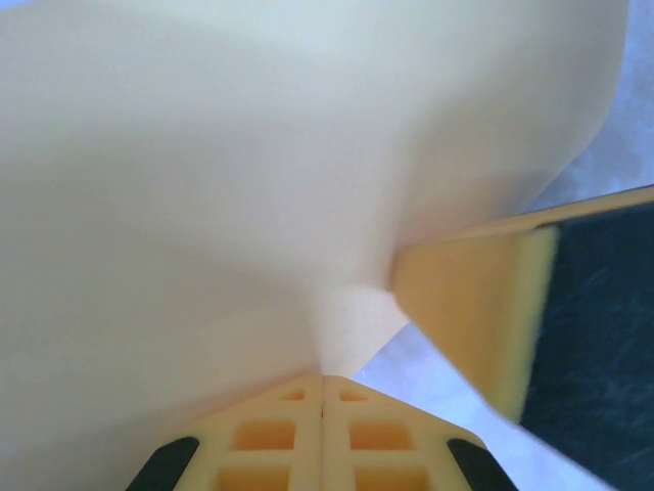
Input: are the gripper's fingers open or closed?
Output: the gripper is closed, with its two fingers touching.
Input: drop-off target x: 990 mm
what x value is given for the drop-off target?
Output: 990 mm
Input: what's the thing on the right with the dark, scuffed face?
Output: it looks like a yellow-orange block or box-like object with a dark, scratched surface, but it's not clear exactly what it is.
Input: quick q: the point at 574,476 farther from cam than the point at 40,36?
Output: yes
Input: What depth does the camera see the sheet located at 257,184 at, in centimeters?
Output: In this image, the depth of the sheet located at 257,184 is roughly 9.5 cm.
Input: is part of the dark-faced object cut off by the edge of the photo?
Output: yes, on the right side
